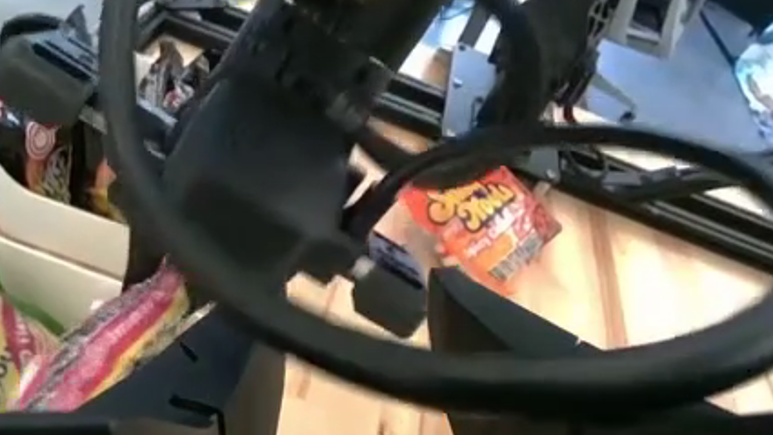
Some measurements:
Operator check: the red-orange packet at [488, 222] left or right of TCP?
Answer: Confirmed: right.
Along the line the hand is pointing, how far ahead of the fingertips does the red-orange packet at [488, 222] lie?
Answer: Close to 333 mm.
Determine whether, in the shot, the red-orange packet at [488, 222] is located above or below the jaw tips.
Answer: In the shot, the red-orange packet at [488, 222] is above the jaw tips.
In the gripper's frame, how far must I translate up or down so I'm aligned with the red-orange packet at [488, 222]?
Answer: The gripper should go 125 mm down.
